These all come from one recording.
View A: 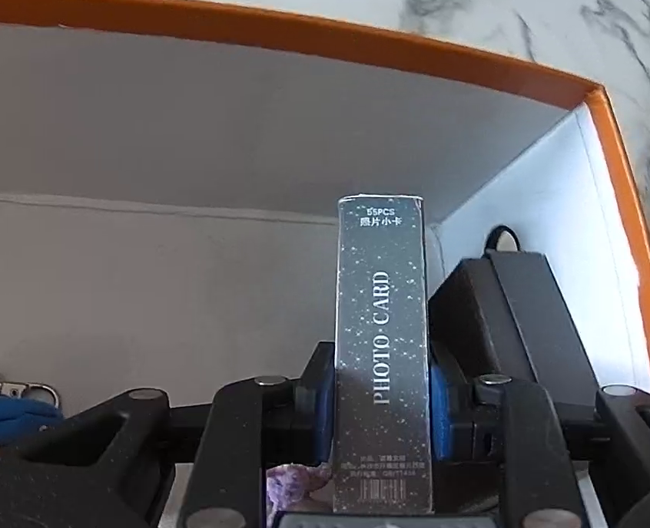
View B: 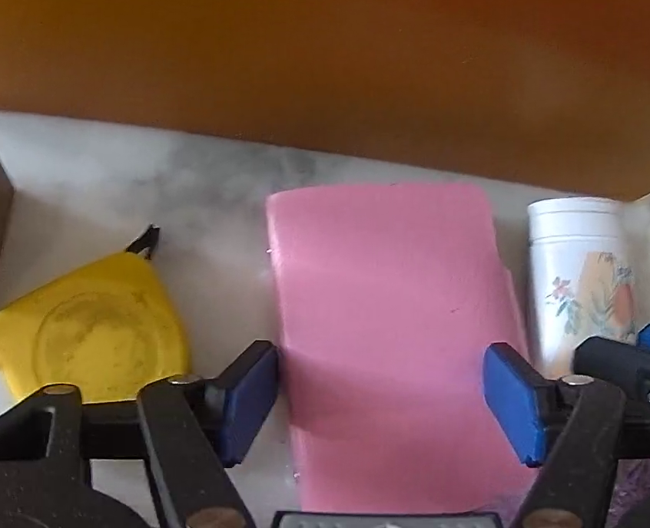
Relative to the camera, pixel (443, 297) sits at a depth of six inches.
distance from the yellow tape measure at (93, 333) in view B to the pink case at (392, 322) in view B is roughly three inches
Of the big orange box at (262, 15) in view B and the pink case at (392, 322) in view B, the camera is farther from the pink case.
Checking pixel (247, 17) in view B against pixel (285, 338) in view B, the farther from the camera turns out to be pixel (285, 338) in view B.
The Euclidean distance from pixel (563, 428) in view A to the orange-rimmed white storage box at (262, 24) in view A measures four inches.
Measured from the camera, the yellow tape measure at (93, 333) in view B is six inches away.
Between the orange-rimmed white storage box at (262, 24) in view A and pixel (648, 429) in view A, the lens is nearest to pixel (648, 429) in view A.
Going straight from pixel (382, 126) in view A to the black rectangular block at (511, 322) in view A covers three inches.
